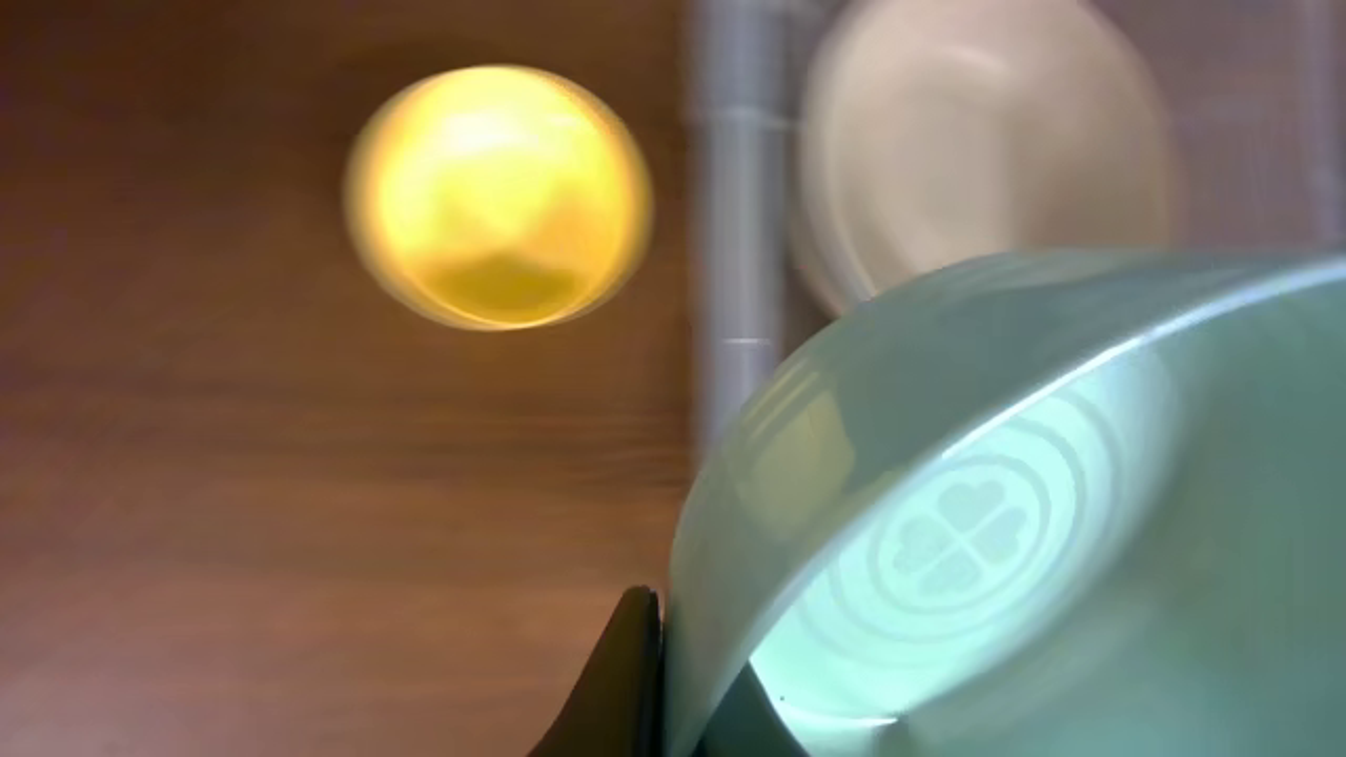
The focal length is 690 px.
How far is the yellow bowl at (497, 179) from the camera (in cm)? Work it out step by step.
Real size ≈ 15.1 cm
Edge pixels: (345, 198), (648, 198)
Size in the image = 648 − 345 = 303 px
Depth = focal length × real size / size in the image = 690 × 15.1 / 303 = 34.4 cm
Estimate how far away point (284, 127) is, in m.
0.329
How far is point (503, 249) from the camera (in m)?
0.344
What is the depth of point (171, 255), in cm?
31.3
